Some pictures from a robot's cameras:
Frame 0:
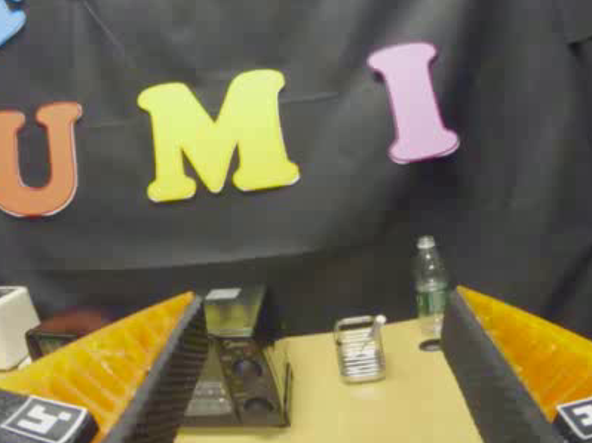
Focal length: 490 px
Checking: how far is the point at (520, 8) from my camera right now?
950 millimetres
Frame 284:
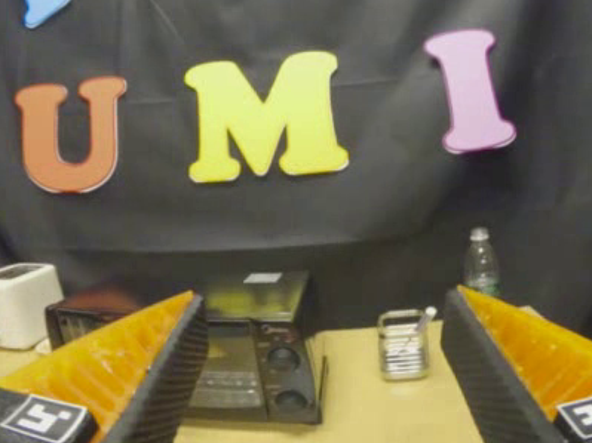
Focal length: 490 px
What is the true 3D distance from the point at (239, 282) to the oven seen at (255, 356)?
179 millimetres
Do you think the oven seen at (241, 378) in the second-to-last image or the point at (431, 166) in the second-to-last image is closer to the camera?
the oven seen at (241, 378) in the second-to-last image
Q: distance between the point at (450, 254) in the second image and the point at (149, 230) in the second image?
651 millimetres
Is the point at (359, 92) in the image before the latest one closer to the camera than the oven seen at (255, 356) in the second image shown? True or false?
false
